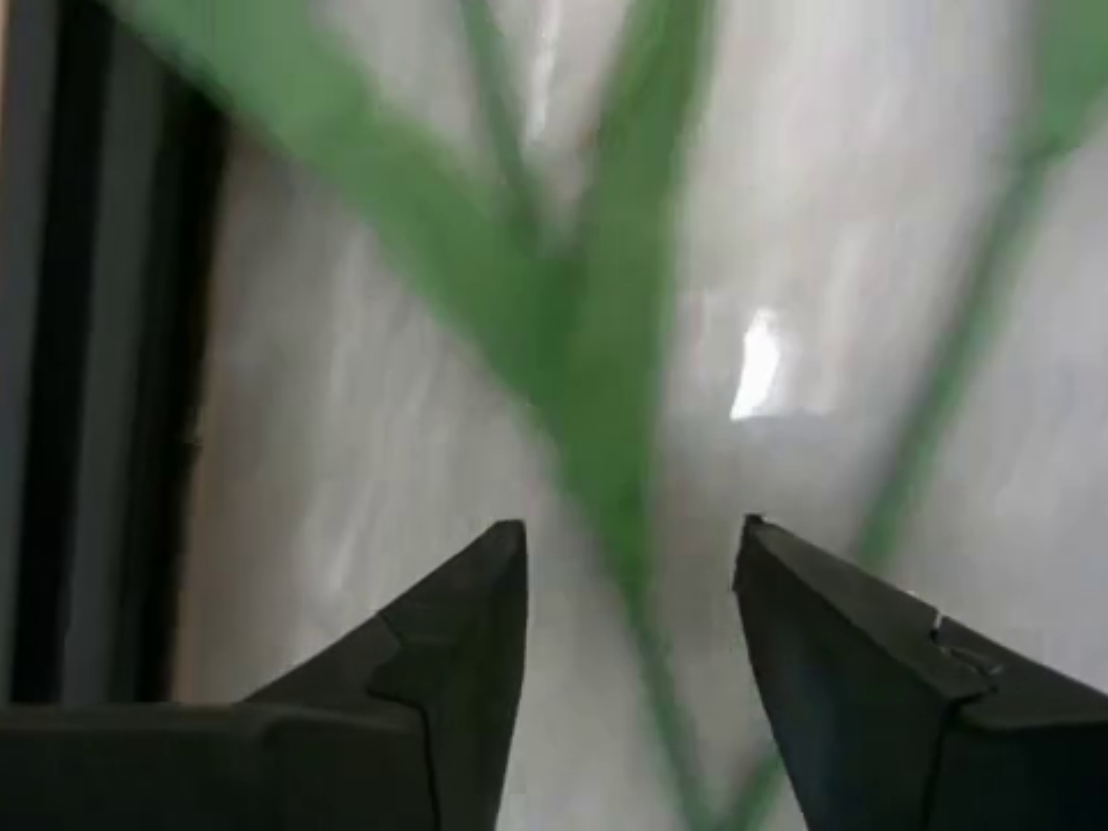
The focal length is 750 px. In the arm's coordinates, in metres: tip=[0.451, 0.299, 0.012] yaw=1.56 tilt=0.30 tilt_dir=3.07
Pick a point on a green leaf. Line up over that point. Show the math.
Green leaf: at (587, 347)
Going straight down, the gripper lands at: (636, 547)
Gap right in the image ≈ -0.007 m
Gap up in the image ≈ 0.030 m
Image right, in the arm's axes = (cos(yaw), sin(yaw)) = (cos(1.56), sin(1.56)) = (0.011, 1.000)
Image up, in the arm's axes = (-sin(yaw), cos(yaw)) = (-1.000, 0.011)
Move = gap right · image right + gap up · image up = -0.007 · (0.011, 1.000) + 0.030 · (-1.000, 0.011) = (-0.030, -0.007) m
Goal = tip + move = (0.451, 0.299) + (-0.030, -0.007) = (0.421, 0.292) m
Distance to move = √((-0.030)² + (-0.007)²) = 0.031 m
Lined up before the move (within 0.02 m)? 0.031 ≥ 0.02, so no
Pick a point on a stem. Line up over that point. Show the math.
Stem: at (656, 693)
Going straight down, the gripper lands at: (636, 547)
Gap right in the image ≈ 0.003 m
Gap up in the image ≈ -0.023 m
Image right, in the arm's axes = (cos(yaw), sin(yaw)) = (cos(1.56), sin(1.56)) = (0.011, 1.000)
Image up, in the arm's axes = (-sin(yaw), cos(yaw)) = (-1.000, 0.011)
Move = gap right · image right + gap up · image up = 0.003 · (0.011, 1.000) + (-0.023) · (-1.000, 0.011) = (0.023, 0.003) m
Goal = tip + move = (0.451, 0.299) + (0.023, 0.003) = (0.474, 0.302) m
Distance to move = √(0.023² + 0.003²) = 0.023 m
Lined up before the move (within 0.02 m)? 0.023 ≥ 0.02, so no
